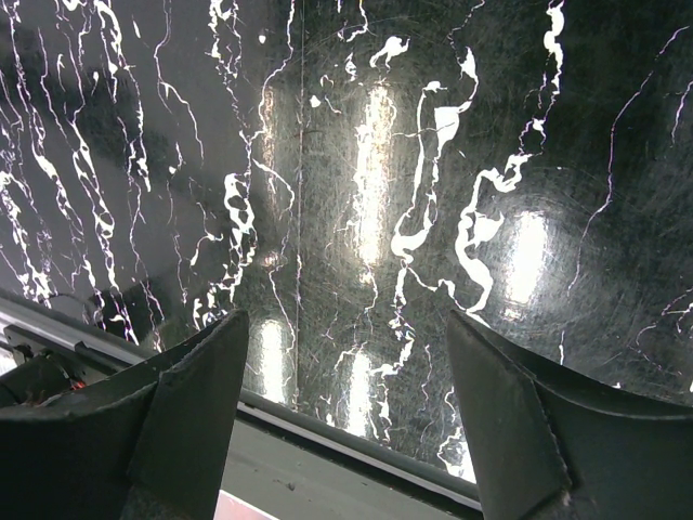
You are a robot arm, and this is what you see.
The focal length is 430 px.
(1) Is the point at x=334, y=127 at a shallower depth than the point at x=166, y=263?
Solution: yes
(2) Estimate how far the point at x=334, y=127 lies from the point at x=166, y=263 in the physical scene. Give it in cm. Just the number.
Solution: 20.6
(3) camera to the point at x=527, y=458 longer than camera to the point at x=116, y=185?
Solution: no
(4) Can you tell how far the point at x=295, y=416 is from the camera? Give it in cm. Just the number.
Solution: 37.7
